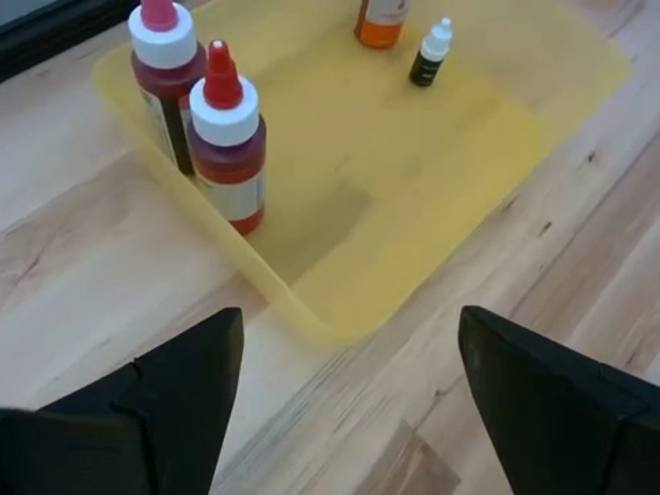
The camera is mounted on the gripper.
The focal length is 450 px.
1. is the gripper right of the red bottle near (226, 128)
yes
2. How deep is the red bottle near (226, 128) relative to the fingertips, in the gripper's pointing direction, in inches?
3.1 in
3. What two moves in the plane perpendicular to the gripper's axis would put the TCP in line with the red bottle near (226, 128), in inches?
left 1.7 in, up 1.6 in
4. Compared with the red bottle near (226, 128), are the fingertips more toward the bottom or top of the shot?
bottom
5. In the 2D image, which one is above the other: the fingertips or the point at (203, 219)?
the point at (203, 219)
